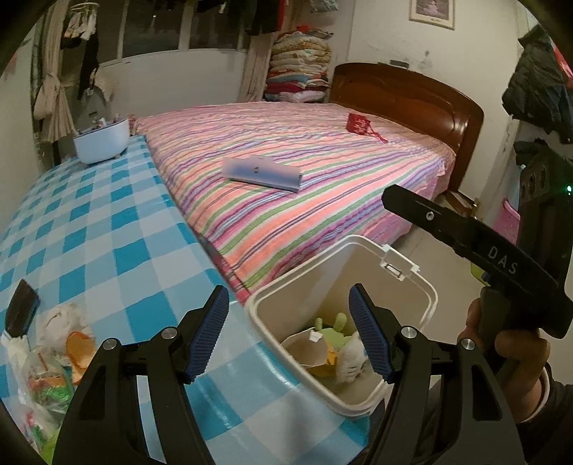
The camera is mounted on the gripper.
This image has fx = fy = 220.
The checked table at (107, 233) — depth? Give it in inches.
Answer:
About 11.0 in
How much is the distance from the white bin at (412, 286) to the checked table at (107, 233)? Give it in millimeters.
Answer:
About 492 mm
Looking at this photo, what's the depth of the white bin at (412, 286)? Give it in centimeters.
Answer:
About 28.2 cm
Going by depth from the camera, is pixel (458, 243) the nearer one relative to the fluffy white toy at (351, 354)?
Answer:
Yes
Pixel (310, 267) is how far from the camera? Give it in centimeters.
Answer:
About 28.0 cm
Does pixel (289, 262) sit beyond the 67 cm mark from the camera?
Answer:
No
